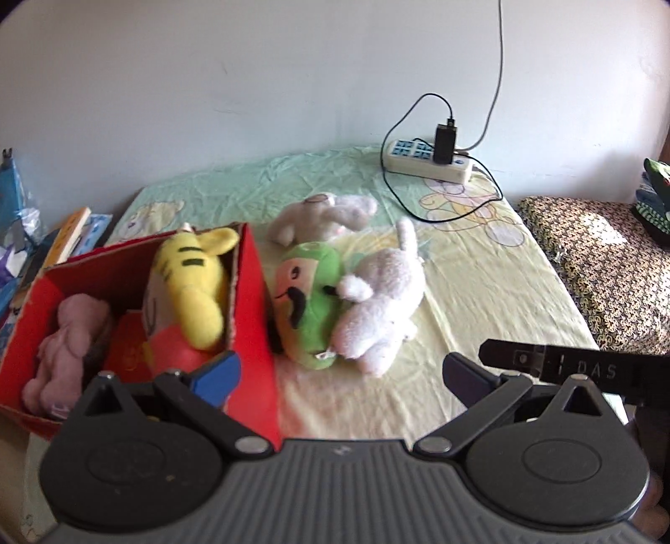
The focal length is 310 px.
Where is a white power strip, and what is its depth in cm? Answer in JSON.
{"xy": [426, 161], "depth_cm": 52.4}
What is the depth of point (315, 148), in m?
0.639
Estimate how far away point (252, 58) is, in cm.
47.4
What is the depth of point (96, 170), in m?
0.557
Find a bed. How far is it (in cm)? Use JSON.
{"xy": [481, 293], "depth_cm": 35.8}
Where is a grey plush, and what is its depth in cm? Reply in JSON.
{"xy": [322, 218], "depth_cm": 36.9}
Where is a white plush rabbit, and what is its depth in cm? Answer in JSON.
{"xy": [385, 306], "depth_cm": 28.0}
